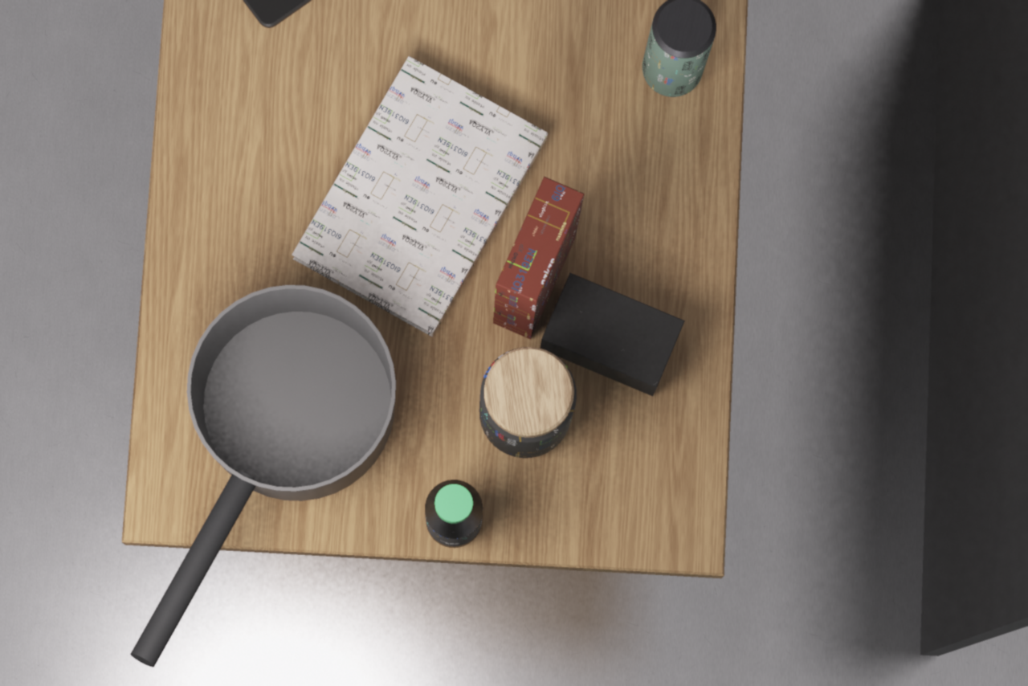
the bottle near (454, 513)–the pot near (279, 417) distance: 0.7 feet
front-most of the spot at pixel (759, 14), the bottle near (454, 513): The bottle near (454, 513)
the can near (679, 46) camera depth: 7.5 feet
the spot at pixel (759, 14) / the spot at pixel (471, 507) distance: 3.7 feet
